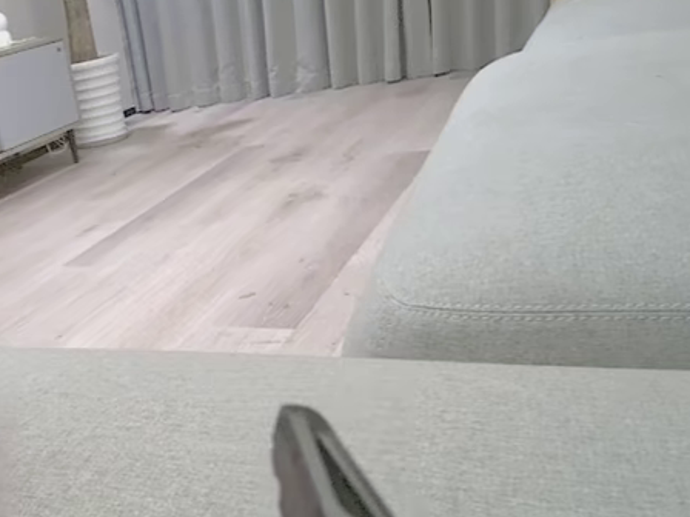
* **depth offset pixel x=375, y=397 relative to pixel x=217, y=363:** -7 centimetres
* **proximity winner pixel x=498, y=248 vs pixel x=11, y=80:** pixel x=498, y=248
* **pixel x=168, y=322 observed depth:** 142 centimetres
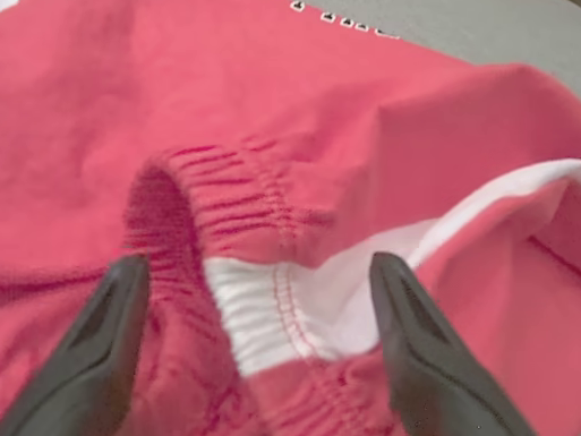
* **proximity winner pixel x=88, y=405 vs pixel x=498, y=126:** pixel x=88, y=405
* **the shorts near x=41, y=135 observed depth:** 13 centimetres
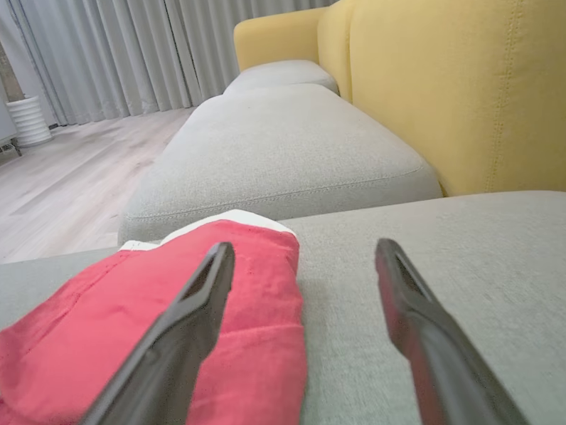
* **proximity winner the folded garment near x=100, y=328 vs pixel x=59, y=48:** the folded garment near x=100, y=328
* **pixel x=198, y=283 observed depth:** 9 centimetres
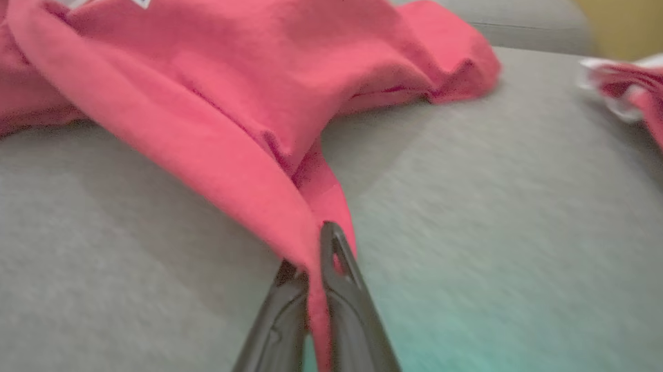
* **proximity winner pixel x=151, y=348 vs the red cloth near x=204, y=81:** pixel x=151, y=348
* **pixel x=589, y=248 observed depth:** 13 centimetres
